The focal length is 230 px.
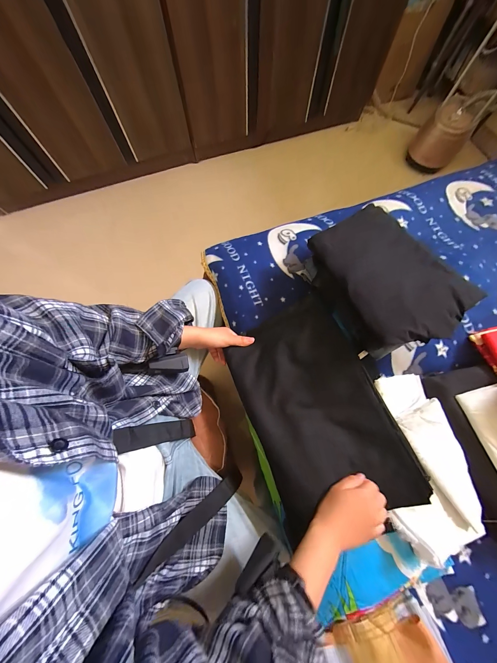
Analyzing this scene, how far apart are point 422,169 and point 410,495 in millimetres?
1753

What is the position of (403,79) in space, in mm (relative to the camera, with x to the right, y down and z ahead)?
(997, -1615, 1499)

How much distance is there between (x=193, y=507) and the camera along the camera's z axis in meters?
0.386

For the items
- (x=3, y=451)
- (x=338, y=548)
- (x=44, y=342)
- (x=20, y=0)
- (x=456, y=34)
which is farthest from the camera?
(x=456, y=34)

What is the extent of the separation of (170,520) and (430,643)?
16.17 inches

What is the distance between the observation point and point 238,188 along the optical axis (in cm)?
154.8

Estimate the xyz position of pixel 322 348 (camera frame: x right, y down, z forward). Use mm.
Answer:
(151, 34, 475)

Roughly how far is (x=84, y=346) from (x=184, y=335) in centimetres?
17.6

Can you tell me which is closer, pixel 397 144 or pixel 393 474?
pixel 393 474

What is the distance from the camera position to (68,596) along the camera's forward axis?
0.163 meters

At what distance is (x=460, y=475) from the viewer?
40.7 cm

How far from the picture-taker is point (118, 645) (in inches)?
6.76

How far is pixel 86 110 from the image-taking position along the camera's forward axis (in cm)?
91.3

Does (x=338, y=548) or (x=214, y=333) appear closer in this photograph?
(x=338, y=548)

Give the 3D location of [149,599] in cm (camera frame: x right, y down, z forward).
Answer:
(-12.9, 35.0, 30.5)

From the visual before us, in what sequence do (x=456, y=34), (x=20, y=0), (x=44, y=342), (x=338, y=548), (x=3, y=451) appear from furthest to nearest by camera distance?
(x=456, y=34), (x=20, y=0), (x=338, y=548), (x=44, y=342), (x=3, y=451)

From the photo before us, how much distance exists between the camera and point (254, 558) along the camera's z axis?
0.323 m

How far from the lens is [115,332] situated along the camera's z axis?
1.138 feet

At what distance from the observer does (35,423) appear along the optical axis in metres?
0.184

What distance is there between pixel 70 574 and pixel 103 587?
35mm

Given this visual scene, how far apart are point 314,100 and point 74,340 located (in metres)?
1.782

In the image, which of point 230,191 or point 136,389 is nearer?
point 136,389

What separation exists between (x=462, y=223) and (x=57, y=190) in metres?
1.602
